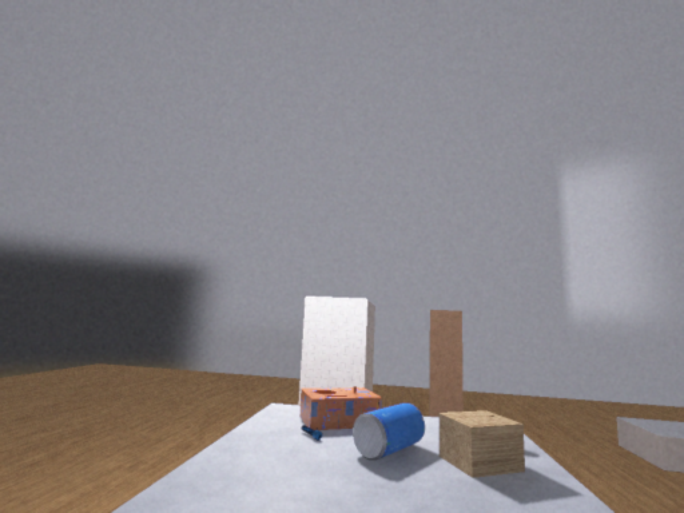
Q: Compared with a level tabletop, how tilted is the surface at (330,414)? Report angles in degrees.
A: 90 deg.
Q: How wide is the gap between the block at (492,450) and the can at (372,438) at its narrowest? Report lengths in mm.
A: 34mm.
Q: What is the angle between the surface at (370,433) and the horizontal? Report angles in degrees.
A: 90 deg.
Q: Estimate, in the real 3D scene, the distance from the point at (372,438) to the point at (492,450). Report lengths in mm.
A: 173mm.
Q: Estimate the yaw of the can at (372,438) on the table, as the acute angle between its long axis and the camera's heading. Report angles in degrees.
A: 43 deg.
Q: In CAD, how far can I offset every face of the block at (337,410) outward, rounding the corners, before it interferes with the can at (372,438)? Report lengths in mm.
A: 66mm.
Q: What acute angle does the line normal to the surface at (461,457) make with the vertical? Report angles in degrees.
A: 90 deg.
